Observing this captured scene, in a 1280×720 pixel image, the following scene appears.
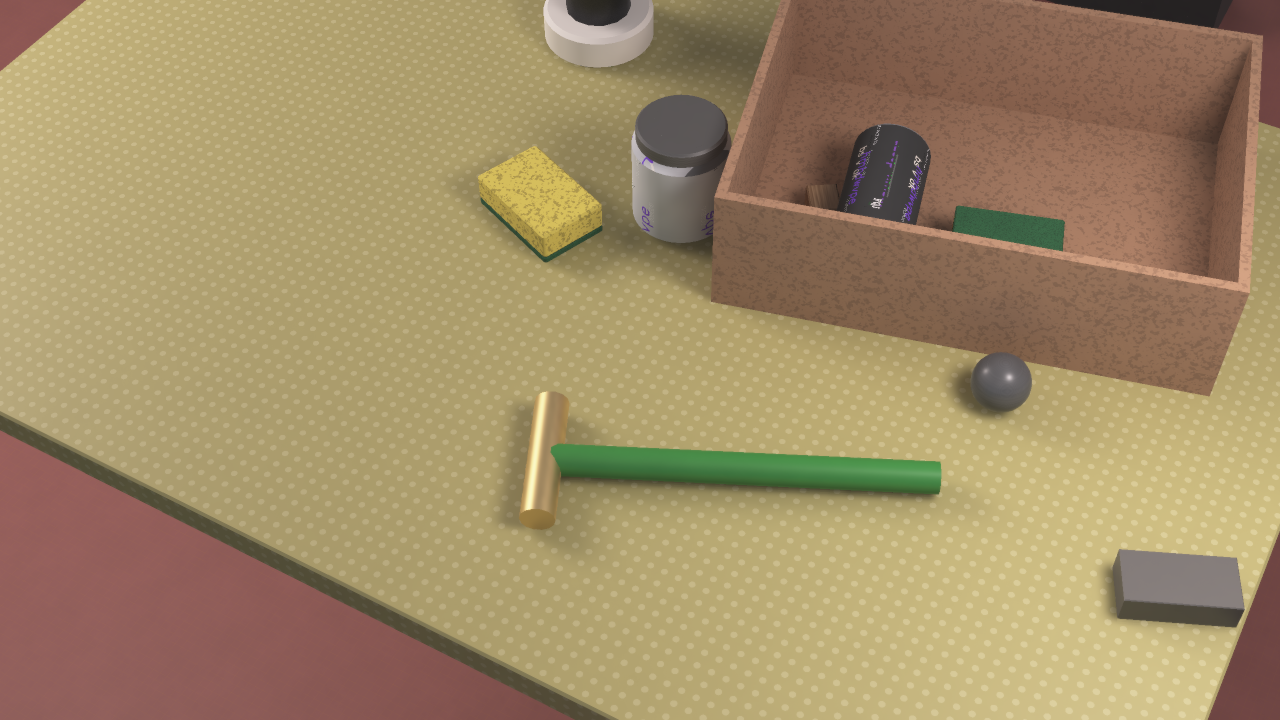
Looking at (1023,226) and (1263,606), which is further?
(1263,606)

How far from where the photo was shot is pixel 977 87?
1.542 metres

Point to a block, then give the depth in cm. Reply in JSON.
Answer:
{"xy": [1178, 588], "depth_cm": 119.8}

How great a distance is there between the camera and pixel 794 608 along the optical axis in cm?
121.9

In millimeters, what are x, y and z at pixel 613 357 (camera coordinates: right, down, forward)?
(-21, -2, 1371)

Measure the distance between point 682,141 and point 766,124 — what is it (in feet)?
0.386

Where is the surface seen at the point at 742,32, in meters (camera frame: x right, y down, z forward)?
(0.097, -0.311, 1.630)

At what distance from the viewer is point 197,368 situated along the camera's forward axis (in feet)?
4.490

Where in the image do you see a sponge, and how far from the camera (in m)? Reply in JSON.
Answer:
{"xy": [540, 203], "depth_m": 1.439}

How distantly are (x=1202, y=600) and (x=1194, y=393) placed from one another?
0.690ft

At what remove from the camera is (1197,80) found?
1474mm

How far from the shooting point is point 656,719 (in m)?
1.164

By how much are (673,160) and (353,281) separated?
286 millimetres

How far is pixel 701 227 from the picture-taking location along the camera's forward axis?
56.50 inches

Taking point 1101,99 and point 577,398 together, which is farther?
point 1101,99

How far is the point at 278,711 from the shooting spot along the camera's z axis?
2.191 m

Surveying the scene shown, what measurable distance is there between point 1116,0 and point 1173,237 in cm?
170.6

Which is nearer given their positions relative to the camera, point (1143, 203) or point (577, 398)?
point (577, 398)

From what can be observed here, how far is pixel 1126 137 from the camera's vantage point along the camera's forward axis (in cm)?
152.6
